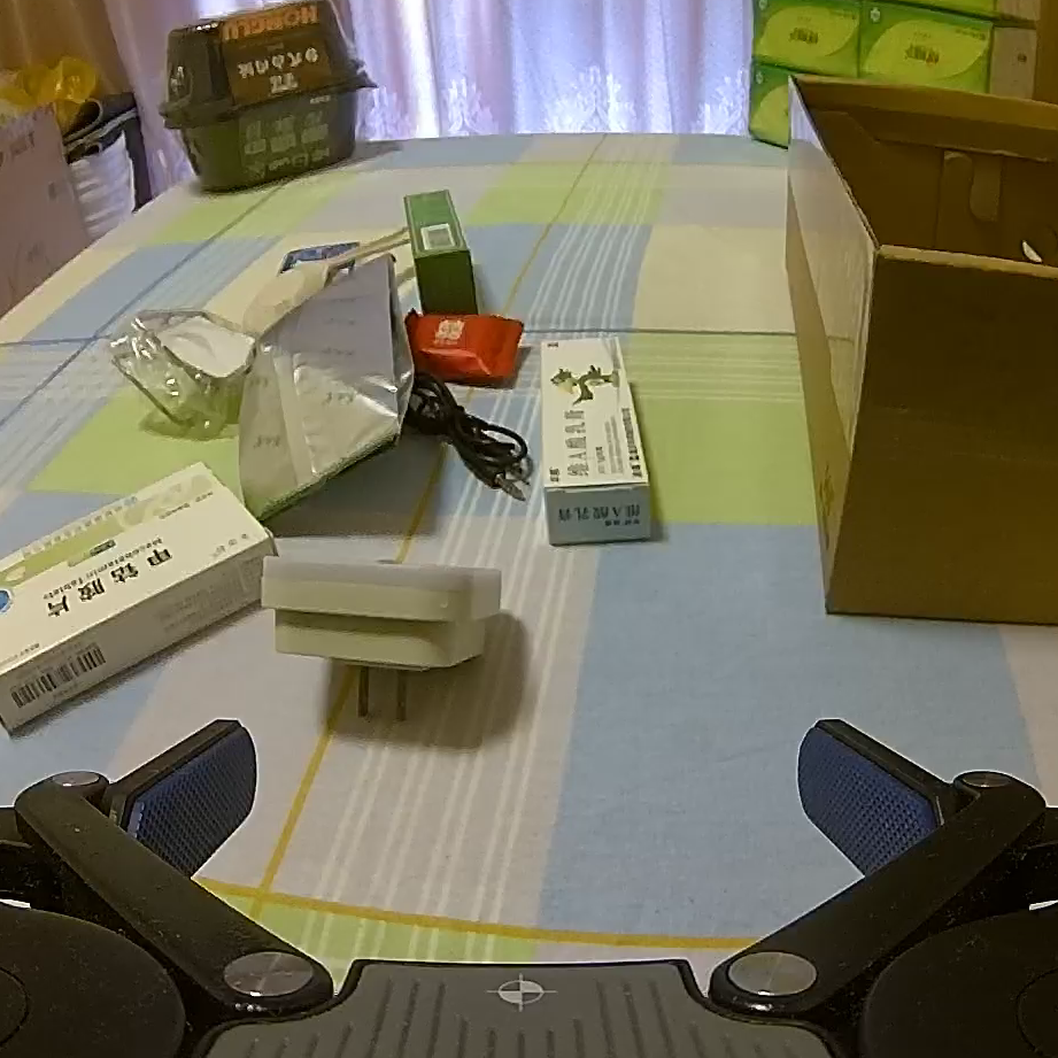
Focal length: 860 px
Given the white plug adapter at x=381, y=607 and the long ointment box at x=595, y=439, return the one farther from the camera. long ointment box
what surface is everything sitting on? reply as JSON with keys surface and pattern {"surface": "table covered with a cloth", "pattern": "blue, green and off-white checks with stripes"}
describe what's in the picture A gripper faces a cloth-covered table holding a white plug adapter, medicine boxes, a black cable, a red packet, plastic packaging and an open cardboard box, with a dark lidded container and green packs near a curtain at the back.
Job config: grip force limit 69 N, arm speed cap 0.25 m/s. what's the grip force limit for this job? 69 N
